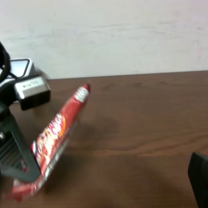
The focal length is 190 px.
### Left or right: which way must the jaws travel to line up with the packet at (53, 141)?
Left

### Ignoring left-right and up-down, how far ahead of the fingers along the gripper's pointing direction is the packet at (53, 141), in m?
0.109m

